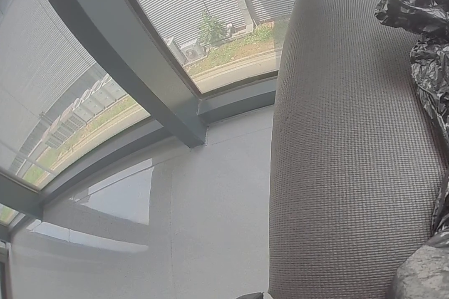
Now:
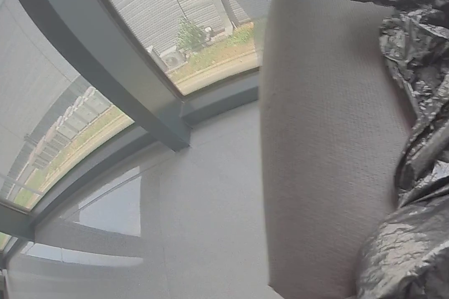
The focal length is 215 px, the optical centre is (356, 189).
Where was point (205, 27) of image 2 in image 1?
[227, 23]
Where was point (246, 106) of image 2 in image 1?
[262, 109]
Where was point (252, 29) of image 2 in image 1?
[273, 28]
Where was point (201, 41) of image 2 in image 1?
[221, 36]
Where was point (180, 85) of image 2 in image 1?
[198, 79]
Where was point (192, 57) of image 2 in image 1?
[212, 52]
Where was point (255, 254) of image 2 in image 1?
[261, 255]
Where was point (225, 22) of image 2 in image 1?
[246, 20]
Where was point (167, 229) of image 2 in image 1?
[175, 222]
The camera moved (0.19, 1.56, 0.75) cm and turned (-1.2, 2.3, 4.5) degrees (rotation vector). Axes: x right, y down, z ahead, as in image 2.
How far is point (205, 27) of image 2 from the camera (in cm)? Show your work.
Match in image 1: (227, 23)
Lens distortion: too large to triangulate
Depth ≈ 41.6 cm
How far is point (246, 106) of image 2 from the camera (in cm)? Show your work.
Match in image 1: (262, 109)
Lens distortion: too large to triangulate
Depth ≈ 64.4 cm
